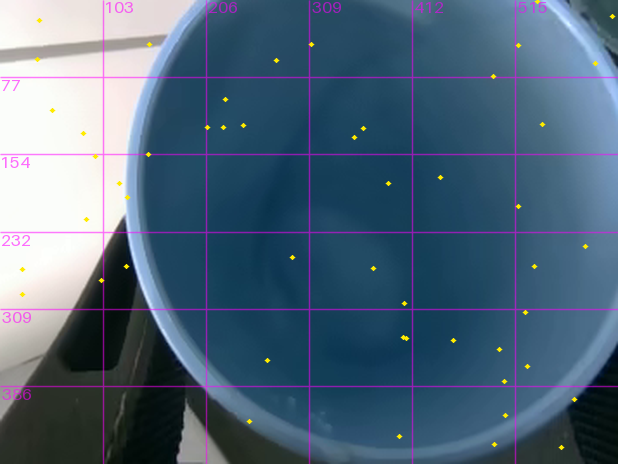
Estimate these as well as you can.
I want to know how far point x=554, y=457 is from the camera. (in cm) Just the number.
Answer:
28.1
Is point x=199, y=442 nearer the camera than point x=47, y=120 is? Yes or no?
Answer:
no
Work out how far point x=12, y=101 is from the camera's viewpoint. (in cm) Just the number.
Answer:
35.3
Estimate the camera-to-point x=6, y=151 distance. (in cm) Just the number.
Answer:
38.1
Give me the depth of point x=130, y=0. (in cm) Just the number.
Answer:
34.6
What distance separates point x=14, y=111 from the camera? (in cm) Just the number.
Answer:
36.0
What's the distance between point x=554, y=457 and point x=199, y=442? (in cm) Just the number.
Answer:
42.6
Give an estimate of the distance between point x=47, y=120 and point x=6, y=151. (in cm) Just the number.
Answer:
3.5
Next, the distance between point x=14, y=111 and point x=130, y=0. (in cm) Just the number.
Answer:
10.5
